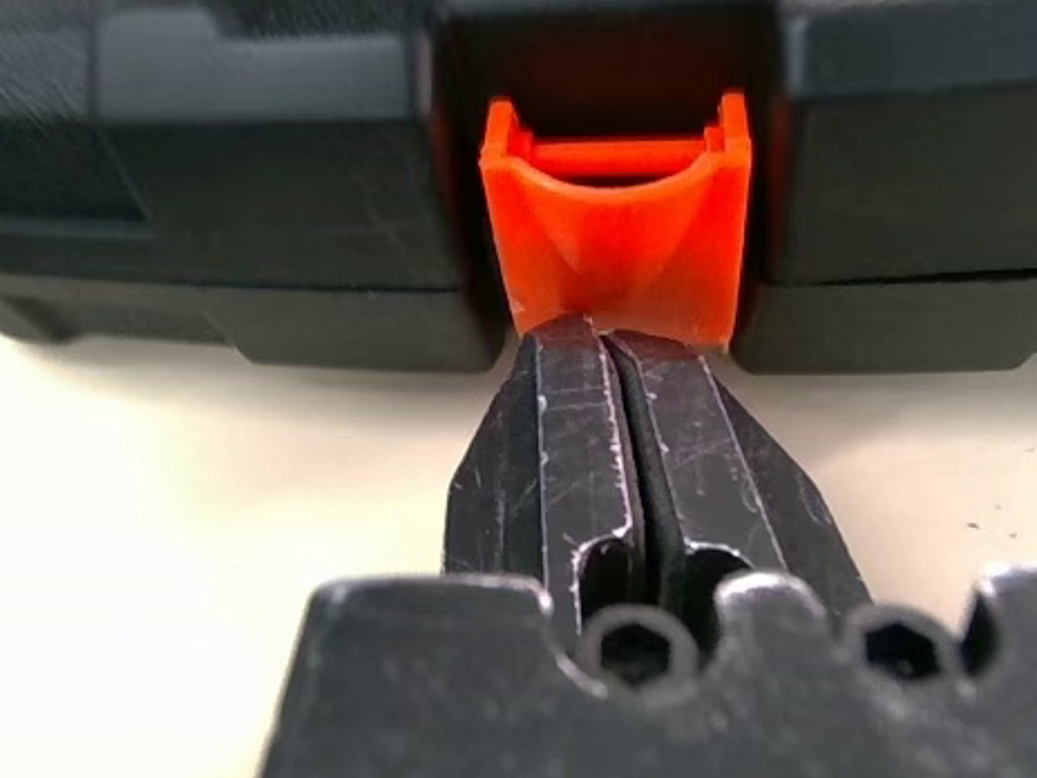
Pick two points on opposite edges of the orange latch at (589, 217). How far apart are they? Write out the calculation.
Actual span: about 2.5 cm
Endpoints: (490, 217), (747, 217)
Span in the image = 747 - 490 = 257 px
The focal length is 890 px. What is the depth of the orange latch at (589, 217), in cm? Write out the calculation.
Distance = focal length * actual span / span in the image = 890 * 2.5 / 257 = 8.7 cm
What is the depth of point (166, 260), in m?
0.110
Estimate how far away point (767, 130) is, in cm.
8.8
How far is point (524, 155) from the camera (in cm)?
9.0
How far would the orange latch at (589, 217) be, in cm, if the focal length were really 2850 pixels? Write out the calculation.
Distance = focal length * actual span / span in the image = 2850 * 2.5 / 257 = 27.7 cm
